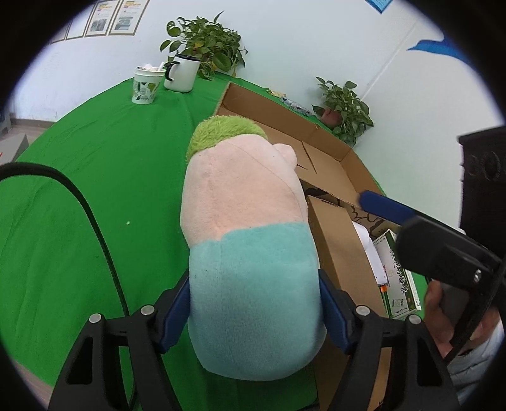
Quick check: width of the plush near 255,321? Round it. About 7 cm, judging by the image.
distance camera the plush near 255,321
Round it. About 8 cm.
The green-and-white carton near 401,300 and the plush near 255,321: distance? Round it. I get 33 cm.
